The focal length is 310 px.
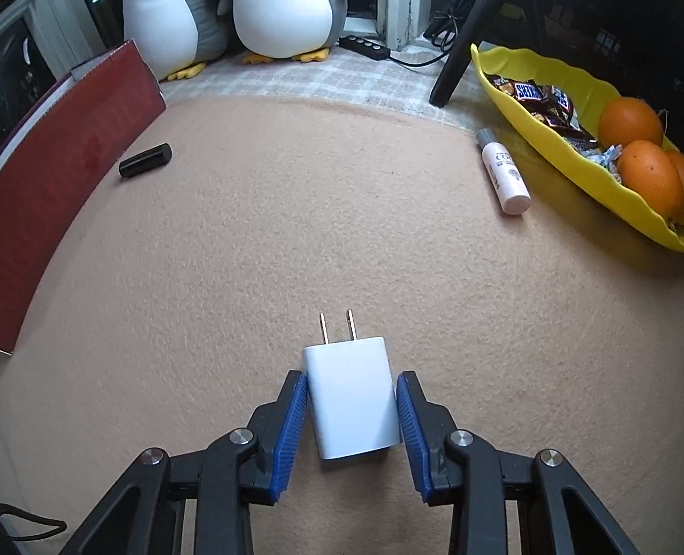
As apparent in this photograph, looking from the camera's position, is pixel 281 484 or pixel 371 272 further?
pixel 371 272

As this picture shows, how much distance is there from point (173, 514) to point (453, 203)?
0.203 meters

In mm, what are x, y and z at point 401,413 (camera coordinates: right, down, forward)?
(21, 48, 99)

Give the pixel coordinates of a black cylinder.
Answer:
(146,160)

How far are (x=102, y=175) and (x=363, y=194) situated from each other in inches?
10.43

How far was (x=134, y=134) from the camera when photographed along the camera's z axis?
24.3 centimetres

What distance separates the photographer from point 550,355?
5.35 inches

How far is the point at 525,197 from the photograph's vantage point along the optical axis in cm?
15.8

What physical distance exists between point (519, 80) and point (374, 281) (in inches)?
10.10

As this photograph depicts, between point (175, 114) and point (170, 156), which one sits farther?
point (175, 114)

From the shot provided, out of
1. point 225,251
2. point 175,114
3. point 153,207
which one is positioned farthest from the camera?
point 175,114

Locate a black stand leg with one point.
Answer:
(463, 46)

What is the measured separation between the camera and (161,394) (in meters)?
0.140

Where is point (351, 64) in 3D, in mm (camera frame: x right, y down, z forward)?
(8, -234, 273)

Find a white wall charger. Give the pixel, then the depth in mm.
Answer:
(351, 394), 110 mm

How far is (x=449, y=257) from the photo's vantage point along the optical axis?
16.4cm

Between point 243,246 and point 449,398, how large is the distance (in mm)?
141

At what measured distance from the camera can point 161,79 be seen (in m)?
0.309

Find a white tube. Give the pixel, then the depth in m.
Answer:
(503, 172), 0.168 m

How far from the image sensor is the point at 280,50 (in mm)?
265

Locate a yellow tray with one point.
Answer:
(641, 207)

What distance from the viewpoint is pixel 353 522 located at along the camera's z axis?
0.109m
